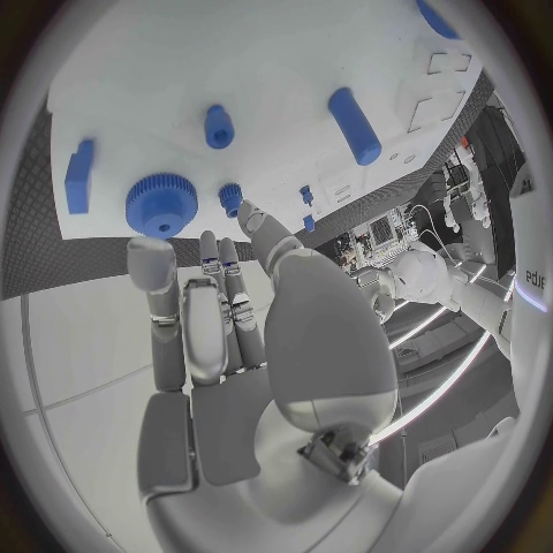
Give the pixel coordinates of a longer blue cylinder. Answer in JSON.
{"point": [354, 123]}
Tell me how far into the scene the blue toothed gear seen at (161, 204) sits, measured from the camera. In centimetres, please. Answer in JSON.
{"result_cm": 9.3}
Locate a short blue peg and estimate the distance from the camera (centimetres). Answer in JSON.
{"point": [219, 126], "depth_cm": 5.4}
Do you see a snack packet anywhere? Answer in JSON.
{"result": false}
